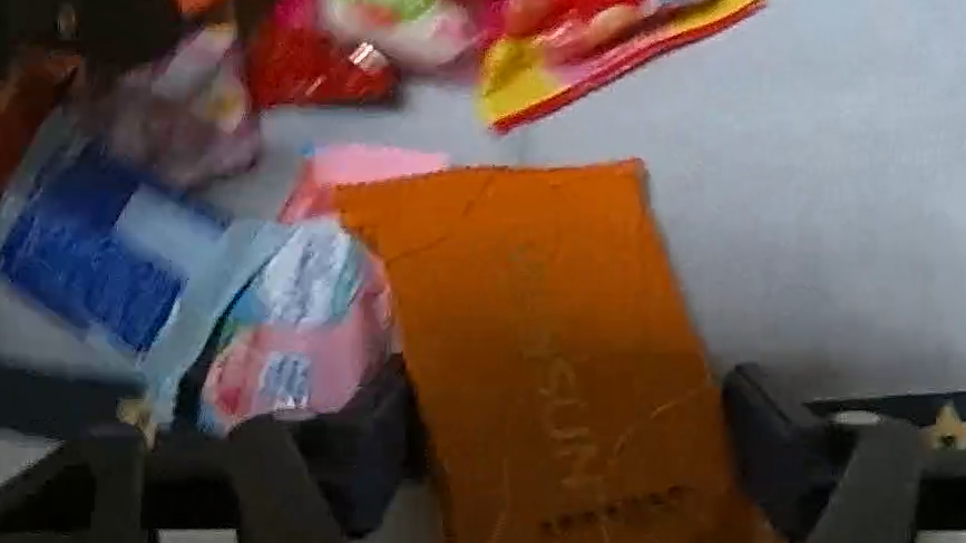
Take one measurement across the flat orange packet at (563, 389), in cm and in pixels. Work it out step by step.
True size ≈ 5.0 cm
Endpoints: (424, 430), (704, 348)
Apparent size = sqrt((704 - 424)^2 + (430 - 348)^2) = 292 px
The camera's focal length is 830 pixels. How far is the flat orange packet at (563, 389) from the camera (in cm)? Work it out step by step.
Depth = focal length * true size / apparent size = 830 * 5.0 / 292 = 14.2 cm
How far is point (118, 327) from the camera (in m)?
0.17
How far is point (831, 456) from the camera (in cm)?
9.3
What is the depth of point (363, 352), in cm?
16.8
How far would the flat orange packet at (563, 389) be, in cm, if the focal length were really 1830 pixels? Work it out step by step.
Depth = focal length * true size / apparent size = 1830 * 5.0 / 292 = 31.3 cm
